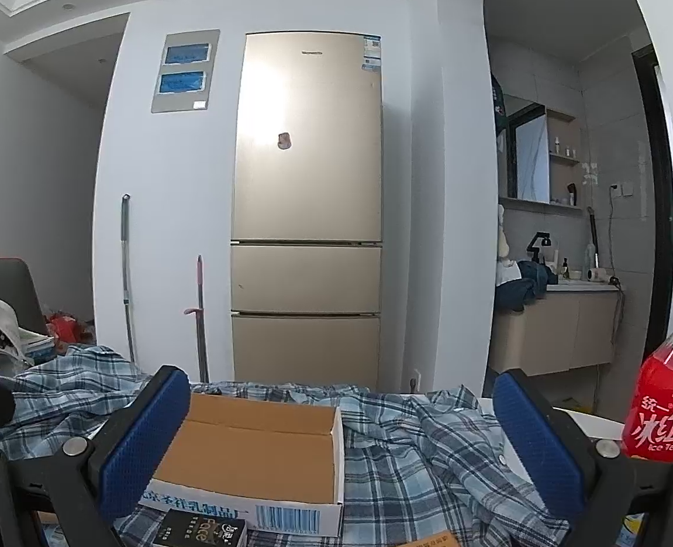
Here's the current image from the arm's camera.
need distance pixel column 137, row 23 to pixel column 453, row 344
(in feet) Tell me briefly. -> Looks like 8.1 ft.
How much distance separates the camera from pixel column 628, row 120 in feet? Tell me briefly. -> About 4.6 ft from the camera.
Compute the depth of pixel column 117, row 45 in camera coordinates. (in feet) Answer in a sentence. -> It's roughly 6.3 ft from the lens.
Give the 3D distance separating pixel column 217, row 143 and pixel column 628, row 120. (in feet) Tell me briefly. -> About 7.5 ft, straight-line.
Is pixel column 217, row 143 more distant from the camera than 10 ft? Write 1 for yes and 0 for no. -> 0
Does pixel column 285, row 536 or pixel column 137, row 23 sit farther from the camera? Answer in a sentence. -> Pixel column 137, row 23 sits farther back.
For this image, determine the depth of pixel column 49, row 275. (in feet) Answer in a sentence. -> The depth is 8.1 ft.
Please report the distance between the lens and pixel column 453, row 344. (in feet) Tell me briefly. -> 4.5 ft from the camera.
